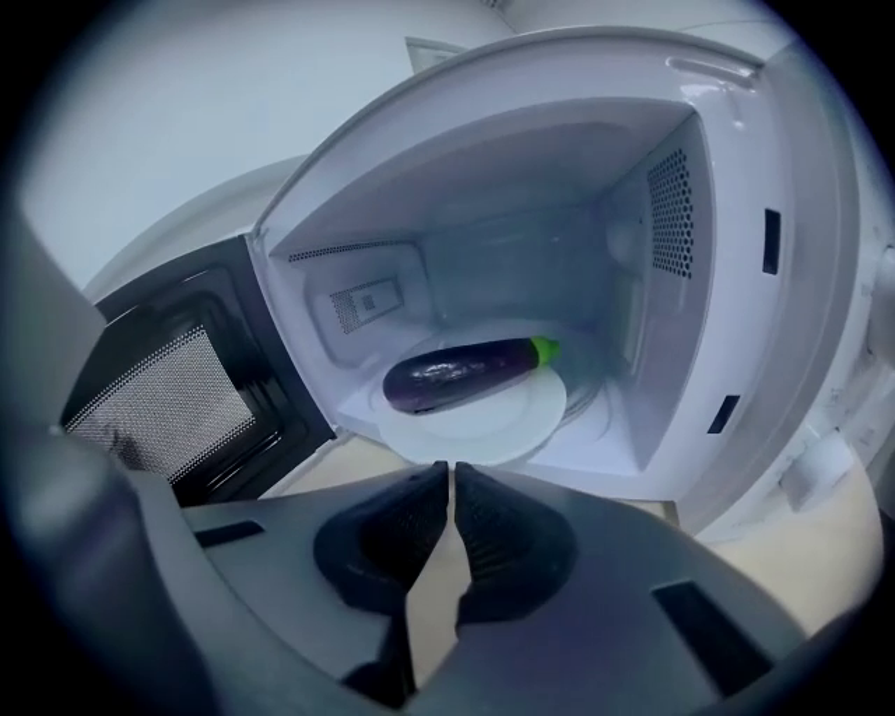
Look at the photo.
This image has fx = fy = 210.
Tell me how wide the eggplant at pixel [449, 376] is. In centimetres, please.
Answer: approximately 4.1 centimetres
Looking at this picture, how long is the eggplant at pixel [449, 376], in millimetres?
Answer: approximately 166 millimetres
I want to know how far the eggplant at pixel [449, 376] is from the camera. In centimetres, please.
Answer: approximately 16.8 centimetres
